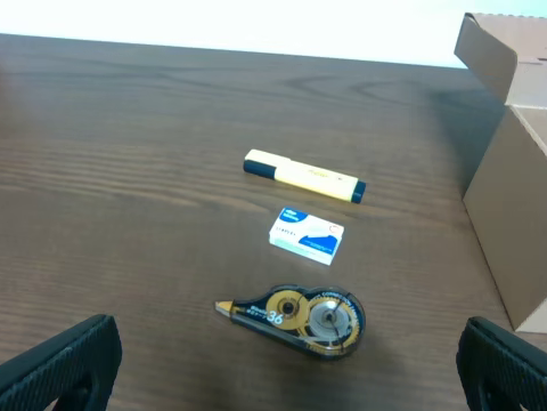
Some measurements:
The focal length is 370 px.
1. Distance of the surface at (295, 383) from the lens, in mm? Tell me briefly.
Relative to the camera, the surface at (295, 383) sits at a depth of 221 mm.
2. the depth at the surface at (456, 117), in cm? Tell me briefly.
From where the picture was taken, the surface at (456, 117) is about 45.3 cm away.
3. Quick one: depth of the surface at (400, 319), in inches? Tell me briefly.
The camera sees the surface at (400, 319) at a depth of 9.9 in.
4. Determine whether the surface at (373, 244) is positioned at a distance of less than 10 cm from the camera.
No.
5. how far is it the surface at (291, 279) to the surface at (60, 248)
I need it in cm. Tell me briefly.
The Euclidean distance from the surface at (291, 279) to the surface at (60, 248) measures 18.1 cm.
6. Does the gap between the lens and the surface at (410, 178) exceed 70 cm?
No.
